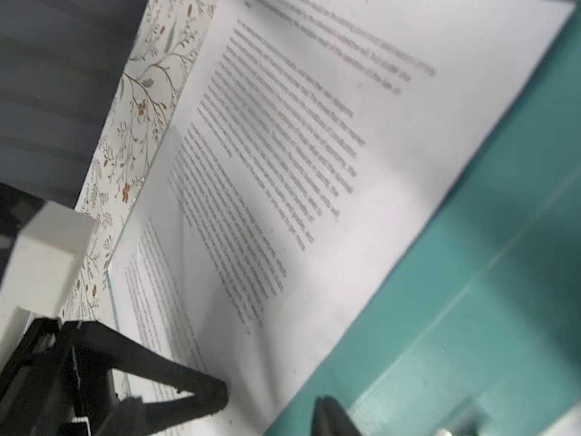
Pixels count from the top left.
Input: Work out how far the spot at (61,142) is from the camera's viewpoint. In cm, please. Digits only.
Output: 47.1
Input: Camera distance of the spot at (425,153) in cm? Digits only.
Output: 15.0
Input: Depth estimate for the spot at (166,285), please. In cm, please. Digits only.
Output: 27.7
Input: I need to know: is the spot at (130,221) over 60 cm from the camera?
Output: no
